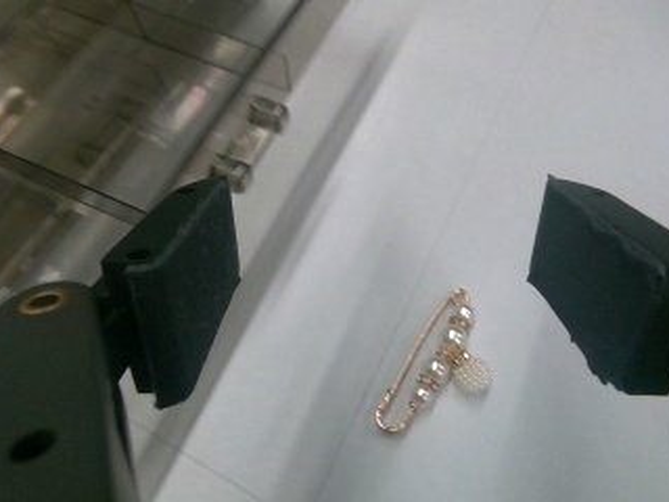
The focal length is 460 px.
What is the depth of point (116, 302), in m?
0.076
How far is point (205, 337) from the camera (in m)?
0.090
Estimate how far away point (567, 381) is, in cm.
15.5
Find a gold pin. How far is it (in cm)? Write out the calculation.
Location: (471, 371)
Endpoints: (411, 352), (479, 392)
Span in pixels = sqrt((479 - 411)^2 + (392 - 352)^2) = 79 px
Actual span: about 2.6 cm
Distance from the camera = focal length * actual span / span in pixels = 460 * 2.6 / 79 = 15.1 cm
